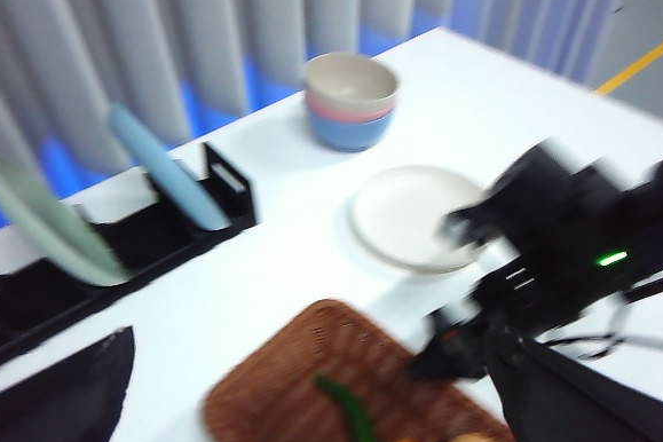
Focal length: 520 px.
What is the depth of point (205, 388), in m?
0.57
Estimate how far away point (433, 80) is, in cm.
101.6
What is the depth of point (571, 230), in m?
0.35
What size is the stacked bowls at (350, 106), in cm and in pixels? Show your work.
Physical size ~ 16.6 cm
Edge pixels: (350, 53), (350, 151)
Size in pixels = 151 - 53 = 98 px
